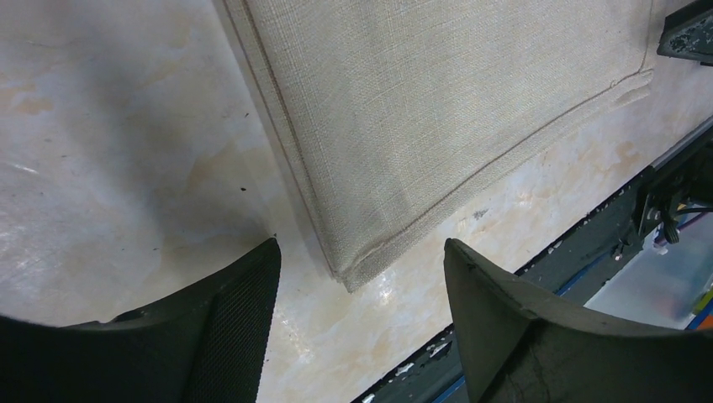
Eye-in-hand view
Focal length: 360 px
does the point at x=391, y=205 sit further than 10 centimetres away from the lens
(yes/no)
Yes.
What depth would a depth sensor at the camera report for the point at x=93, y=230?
11.4 centimetres.
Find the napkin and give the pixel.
x=436, y=101
